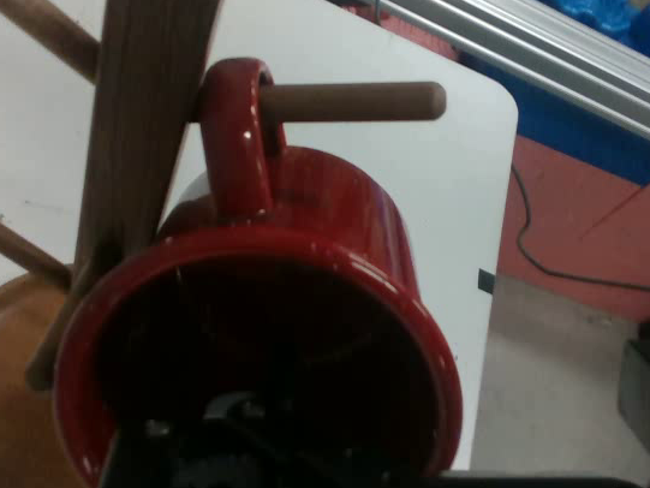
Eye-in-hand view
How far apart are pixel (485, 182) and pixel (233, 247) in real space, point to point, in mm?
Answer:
457 millimetres
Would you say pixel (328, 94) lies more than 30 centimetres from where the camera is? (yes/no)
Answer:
No
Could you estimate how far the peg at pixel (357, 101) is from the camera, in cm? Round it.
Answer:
17 centimetres
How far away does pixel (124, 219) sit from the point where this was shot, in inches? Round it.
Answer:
9 inches
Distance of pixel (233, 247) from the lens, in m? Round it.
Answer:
0.17 metres
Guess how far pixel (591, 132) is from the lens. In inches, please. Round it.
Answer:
38 inches
